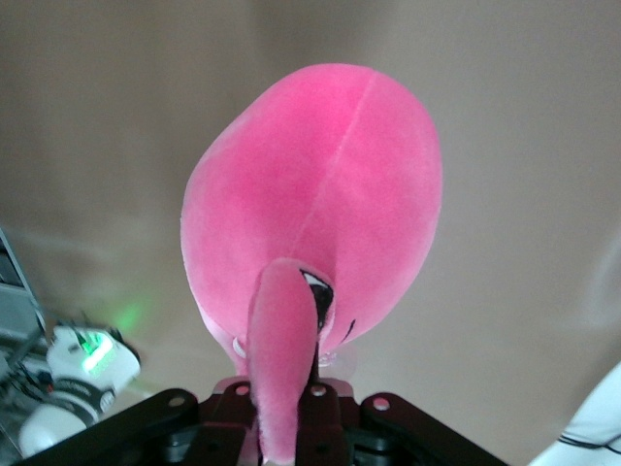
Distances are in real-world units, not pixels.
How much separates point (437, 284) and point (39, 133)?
2.208ft

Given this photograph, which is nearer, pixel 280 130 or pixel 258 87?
pixel 280 130

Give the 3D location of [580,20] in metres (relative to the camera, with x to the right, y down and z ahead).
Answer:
(0.265, -0.214, 0.370)

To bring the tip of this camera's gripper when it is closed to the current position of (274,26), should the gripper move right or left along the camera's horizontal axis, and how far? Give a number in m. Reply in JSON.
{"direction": "left", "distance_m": 0.035}

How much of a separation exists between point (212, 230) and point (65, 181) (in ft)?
2.025

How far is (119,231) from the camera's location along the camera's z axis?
0.674 m

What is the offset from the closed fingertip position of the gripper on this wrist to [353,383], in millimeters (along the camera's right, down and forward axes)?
(95, 246, 623)

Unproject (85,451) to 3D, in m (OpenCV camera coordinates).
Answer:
(-0.056, 0.053, 0.092)

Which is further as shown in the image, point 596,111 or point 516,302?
point 516,302

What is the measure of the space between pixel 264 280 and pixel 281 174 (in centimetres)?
4.5

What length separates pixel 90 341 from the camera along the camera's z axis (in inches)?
32.58

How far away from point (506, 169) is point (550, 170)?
0.051 m

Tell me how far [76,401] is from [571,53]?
37.61 inches

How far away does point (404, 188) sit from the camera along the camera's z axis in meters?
0.156

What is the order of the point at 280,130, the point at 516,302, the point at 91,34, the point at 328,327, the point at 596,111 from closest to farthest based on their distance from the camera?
1. the point at 328,327
2. the point at 280,130
3. the point at 596,111
4. the point at 91,34
5. the point at 516,302

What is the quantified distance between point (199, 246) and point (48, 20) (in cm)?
52.2

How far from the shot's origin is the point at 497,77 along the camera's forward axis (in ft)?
1.353

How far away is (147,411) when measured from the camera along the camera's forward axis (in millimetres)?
109

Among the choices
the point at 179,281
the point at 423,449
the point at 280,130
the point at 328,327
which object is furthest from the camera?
the point at 179,281

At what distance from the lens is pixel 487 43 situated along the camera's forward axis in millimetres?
396

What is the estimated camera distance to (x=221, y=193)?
6.13 inches

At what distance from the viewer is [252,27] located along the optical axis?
0.436 metres

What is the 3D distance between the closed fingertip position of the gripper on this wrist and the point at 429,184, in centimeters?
10.5

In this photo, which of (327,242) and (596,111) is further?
(596,111)

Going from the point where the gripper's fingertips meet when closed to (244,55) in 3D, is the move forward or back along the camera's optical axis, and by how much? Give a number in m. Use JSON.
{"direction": "forward", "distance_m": 0.291}

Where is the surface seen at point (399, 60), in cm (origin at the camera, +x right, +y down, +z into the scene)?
(9.7, -19.9, 42.3)

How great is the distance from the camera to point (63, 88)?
0.534 m
